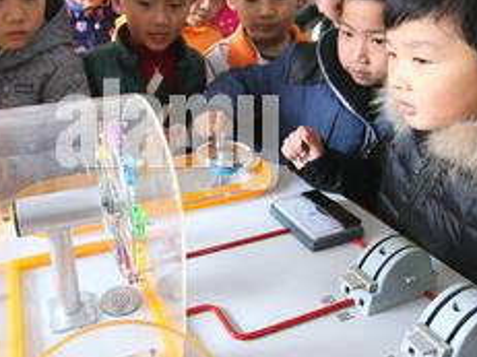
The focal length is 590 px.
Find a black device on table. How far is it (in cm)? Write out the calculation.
Location: (316, 219)
Endpoints: (271, 205), (362, 234)
Apparent span = √((362 - 271)² + (234 - 205)²) = 96 px
Actual span ≈ 12.5 cm
Depth = focal length × actual span / apparent span = 590 × 12.5 / 96 = 76.8 cm
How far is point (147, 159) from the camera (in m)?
0.630
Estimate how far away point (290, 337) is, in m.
0.621
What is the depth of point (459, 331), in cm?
56.4
